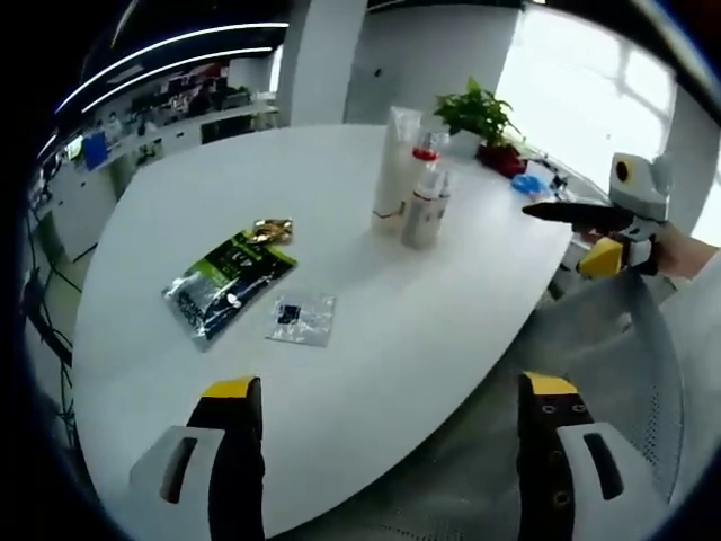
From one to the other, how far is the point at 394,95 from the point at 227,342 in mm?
3152

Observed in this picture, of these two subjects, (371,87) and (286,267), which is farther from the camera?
(371,87)

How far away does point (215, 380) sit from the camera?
161mm

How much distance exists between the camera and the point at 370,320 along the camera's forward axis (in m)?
0.243

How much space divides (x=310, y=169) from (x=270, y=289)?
1.255ft

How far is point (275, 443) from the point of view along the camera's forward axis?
0.457 feet

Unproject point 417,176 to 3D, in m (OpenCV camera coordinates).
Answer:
(0.048, -0.145, 0.318)

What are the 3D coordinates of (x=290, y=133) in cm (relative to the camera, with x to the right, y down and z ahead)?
(-38.9, -60.1, 80.6)

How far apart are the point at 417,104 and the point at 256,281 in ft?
9.444

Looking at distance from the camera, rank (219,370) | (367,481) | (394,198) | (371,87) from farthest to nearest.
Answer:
(371,87) → (394,198) → (219,370) → (367,481)

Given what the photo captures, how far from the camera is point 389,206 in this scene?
0.325 m

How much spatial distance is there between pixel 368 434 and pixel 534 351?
22.2 cm

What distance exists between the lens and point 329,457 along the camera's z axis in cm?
14.2

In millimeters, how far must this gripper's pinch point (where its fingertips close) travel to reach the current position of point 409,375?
95

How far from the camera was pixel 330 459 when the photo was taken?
0.462 feet

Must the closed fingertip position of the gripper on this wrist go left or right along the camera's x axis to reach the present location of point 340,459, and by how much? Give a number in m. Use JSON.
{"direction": "left", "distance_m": 0.030}

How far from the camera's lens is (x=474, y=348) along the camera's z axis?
0.238 meters

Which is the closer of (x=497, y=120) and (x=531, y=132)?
(x=497, y=120)

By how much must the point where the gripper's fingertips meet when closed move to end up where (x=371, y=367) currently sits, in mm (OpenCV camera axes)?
(-9, 31, 82)

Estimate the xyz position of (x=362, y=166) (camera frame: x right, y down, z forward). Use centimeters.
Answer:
(-5.6, -29.2, 57.4)

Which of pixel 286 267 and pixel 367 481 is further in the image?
pixel 286 267

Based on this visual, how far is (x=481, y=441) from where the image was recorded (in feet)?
0.582

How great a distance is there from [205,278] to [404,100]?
9.831 ft

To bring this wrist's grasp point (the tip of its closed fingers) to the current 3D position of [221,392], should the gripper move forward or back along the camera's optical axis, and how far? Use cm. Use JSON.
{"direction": "back", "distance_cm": 4.8}

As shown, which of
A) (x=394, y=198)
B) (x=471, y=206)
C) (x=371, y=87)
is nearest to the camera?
(x=394, y=198)

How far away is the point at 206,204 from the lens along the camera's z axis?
1.142ft

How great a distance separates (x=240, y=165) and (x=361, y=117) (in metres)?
2.997
